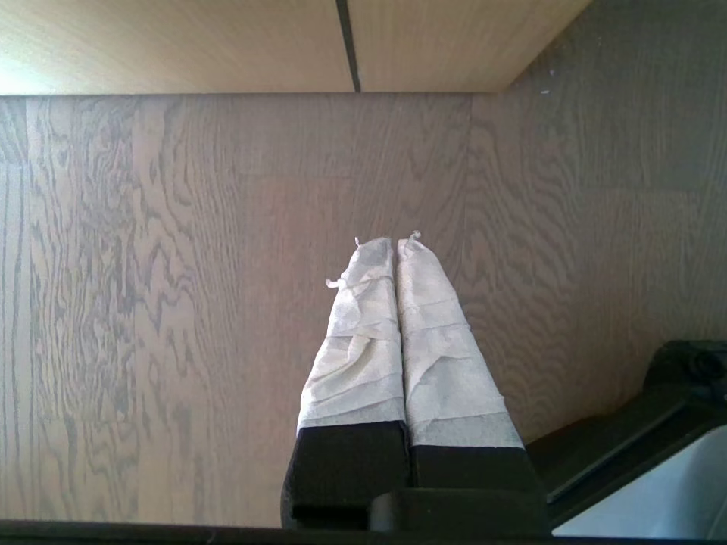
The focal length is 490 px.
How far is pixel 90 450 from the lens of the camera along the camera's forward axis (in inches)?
24.06

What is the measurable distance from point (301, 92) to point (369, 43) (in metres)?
0.164

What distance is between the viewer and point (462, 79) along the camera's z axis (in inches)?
19.12

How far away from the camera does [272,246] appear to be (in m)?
0.577

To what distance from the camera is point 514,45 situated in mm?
391

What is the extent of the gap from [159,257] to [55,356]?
0.190m

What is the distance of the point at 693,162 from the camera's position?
557mm

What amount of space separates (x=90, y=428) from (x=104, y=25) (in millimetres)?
490

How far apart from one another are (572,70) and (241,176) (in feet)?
1.276

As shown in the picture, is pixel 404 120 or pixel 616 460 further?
pixel 404 120

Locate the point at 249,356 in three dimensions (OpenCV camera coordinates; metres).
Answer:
(-0.140, 0.103, 0.592)

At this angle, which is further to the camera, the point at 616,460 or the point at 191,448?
the point at 191,448

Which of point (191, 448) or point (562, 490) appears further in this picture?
point (191, 448)

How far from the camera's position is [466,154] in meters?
0.562

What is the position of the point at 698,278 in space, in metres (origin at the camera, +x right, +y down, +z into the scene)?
(0.380, 0.007, 0.571)

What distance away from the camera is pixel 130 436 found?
607 mm

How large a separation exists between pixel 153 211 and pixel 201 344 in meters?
0.170

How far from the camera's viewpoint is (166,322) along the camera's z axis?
0.590m

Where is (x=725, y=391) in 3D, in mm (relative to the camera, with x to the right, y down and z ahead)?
(277, 92, 384)

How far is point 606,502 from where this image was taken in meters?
0.345

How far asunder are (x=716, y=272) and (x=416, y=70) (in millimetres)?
412
